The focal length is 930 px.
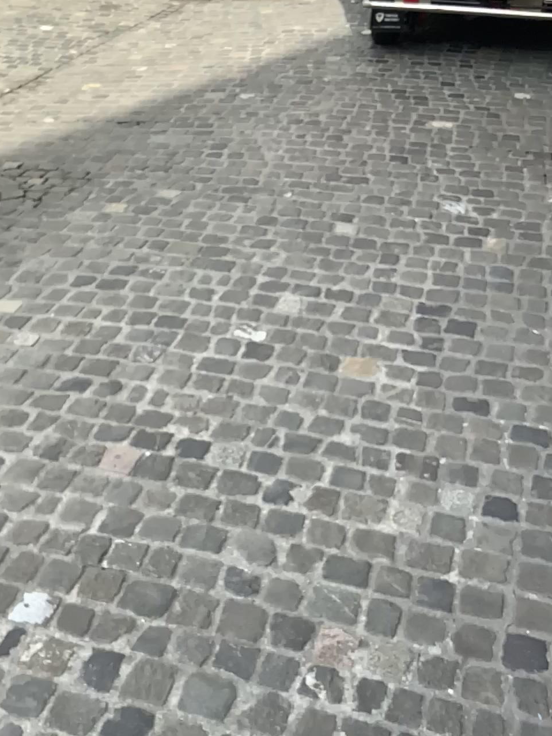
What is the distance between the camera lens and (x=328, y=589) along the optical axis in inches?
79.7

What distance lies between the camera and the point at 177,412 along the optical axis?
259 centimetres

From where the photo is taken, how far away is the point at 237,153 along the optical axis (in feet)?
14.4

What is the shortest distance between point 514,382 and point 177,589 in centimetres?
127

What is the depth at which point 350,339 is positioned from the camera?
2.96 m

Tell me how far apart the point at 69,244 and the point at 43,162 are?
1.04 m

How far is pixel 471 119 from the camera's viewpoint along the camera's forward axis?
4.92 meters

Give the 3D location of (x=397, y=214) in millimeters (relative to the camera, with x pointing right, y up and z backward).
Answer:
(494, 625, -3825)

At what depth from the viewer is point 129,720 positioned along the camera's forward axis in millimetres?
1709

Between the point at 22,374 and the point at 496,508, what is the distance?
1420 millimetres

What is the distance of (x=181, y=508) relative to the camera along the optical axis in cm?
224

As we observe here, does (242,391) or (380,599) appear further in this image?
(242,391)

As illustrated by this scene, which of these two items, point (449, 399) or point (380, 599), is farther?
point (449, 399)

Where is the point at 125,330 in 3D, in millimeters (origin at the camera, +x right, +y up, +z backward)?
(-485, 120, -2973)

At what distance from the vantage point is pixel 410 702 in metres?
1.77

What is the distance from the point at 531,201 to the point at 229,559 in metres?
2.51

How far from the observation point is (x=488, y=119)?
4.92m

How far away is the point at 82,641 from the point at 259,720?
1.33ft

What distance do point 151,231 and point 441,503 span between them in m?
1.84

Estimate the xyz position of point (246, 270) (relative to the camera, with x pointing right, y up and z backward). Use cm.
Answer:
(-11, 35, -335)
